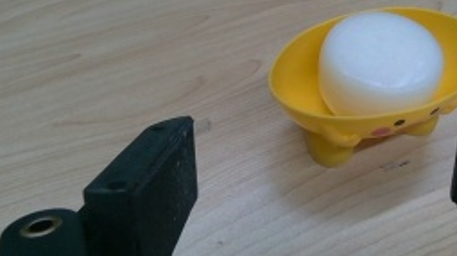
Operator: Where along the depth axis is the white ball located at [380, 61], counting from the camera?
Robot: 19.5 cm
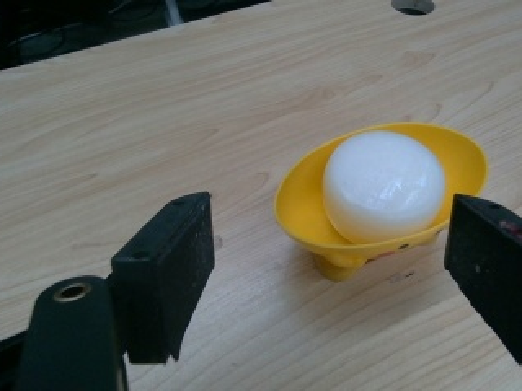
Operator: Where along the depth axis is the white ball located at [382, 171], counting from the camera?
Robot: 18.5 cm
